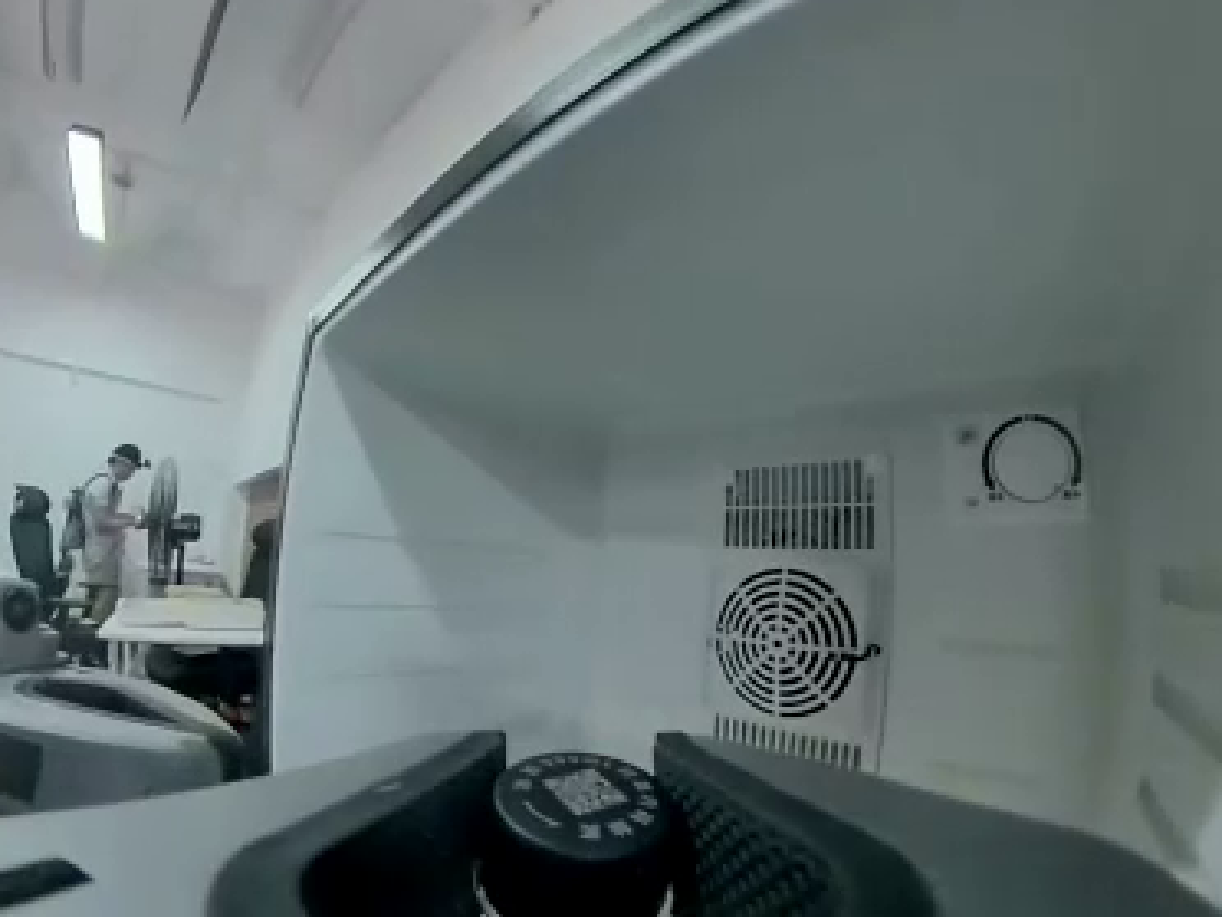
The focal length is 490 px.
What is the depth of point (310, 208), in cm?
283.4
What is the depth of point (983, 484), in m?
0.204
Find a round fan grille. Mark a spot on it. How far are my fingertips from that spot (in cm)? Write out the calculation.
Where the fingertips would meet: pixel (560, 718), depth: about 10.7 cm
Round fan grille: pixel (793, 645), depth: about 25.5 cm
Forward = object depth - fingertip depth = 25.5 - 10.7 = 14.8 cm
Right of the fingertips: about 11.8 cm
Down from the fingertips: about 3.6 cm
Total distance = sqrt(forward^2 + right^2 + down^2) = sqrt(14.8^2 + 11.8^2 + 3.6^2) = 19.3 cm
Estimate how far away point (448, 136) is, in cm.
159.3
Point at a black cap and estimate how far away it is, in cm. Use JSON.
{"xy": [543, 885], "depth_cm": 7.2}
